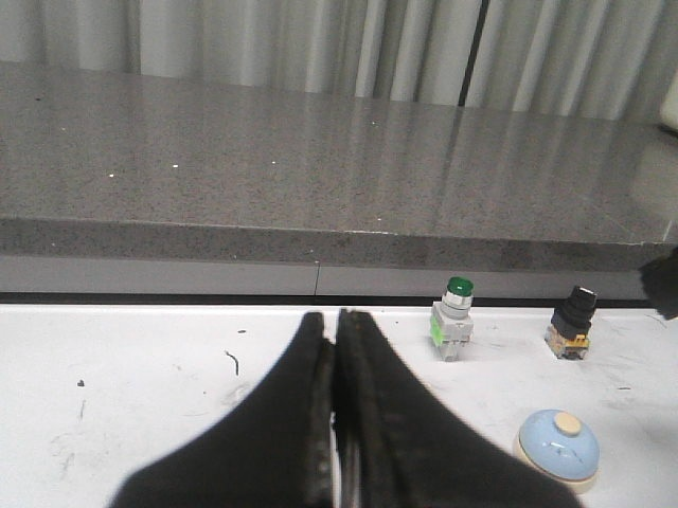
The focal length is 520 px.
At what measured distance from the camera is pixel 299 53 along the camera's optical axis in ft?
3.521

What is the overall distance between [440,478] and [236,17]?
1070 millimetres

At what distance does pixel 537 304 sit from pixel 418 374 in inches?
8.52

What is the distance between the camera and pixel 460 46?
109.4 cm

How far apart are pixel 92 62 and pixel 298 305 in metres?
0.744

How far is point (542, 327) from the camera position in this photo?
587mm

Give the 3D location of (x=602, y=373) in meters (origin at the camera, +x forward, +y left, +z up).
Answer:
(0.528, -0.264, -0.144)

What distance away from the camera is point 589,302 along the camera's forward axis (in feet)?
1.704

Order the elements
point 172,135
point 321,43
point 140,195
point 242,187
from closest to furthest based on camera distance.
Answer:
point 140,195
point 242,187
point 172,135
point 321,43

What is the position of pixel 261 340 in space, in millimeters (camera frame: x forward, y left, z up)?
(508, 77, -107)

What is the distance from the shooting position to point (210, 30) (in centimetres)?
104.4

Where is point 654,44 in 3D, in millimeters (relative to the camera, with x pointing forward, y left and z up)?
(1150, -690, 408)

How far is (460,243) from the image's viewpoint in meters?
0.558

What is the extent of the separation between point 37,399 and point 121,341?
86mm

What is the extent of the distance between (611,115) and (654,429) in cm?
95.1

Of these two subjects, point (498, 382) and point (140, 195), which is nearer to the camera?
point (498, 382)

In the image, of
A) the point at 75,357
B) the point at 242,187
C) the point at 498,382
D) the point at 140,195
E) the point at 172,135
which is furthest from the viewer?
the point at 172,135

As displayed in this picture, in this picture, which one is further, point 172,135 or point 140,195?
point 172,135

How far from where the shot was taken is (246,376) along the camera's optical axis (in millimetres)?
461

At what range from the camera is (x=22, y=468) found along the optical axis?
35.5 centimetres

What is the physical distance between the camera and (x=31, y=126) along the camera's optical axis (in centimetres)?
68.8

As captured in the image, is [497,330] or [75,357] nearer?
[75,357]
